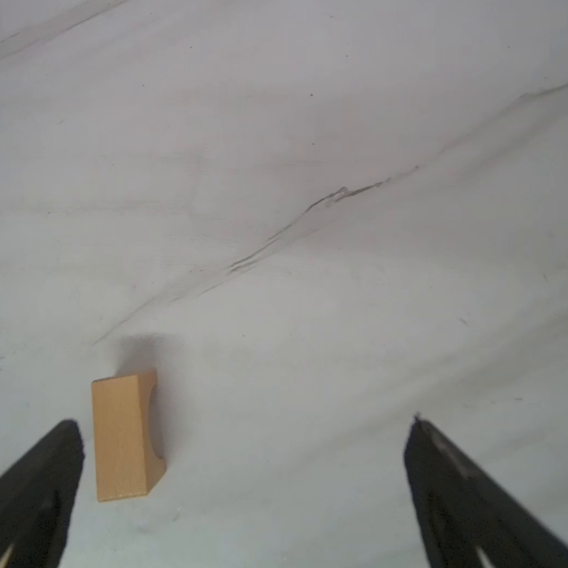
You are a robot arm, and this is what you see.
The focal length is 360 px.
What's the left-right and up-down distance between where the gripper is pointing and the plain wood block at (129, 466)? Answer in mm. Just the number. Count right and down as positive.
(-60, 110)

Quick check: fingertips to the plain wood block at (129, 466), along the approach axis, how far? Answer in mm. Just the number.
65

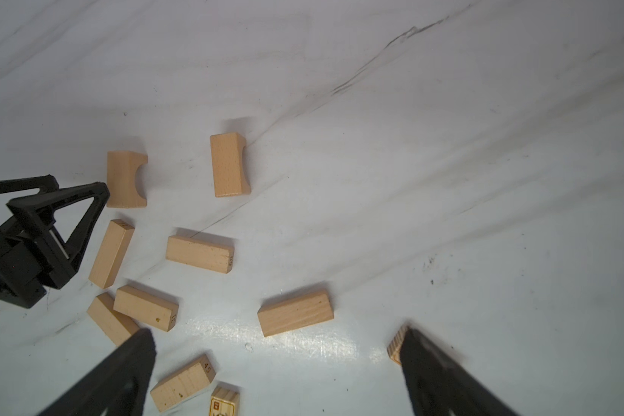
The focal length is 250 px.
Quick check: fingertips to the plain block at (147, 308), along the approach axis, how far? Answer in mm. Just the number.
148

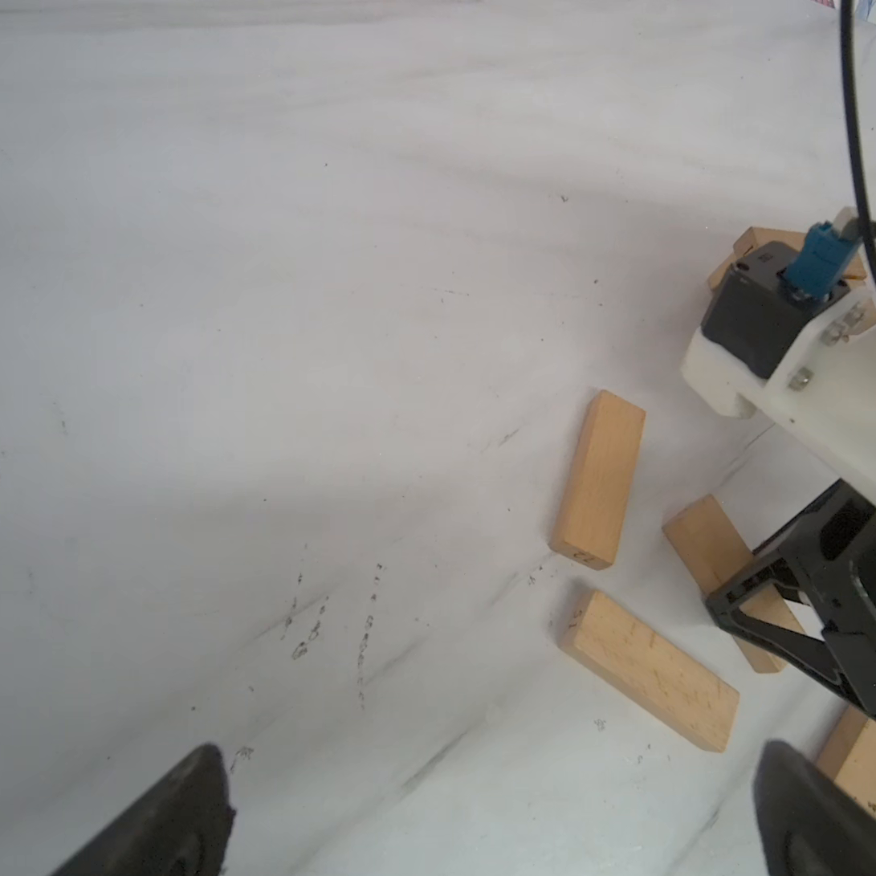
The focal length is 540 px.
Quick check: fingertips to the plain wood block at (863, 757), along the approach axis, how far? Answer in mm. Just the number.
96

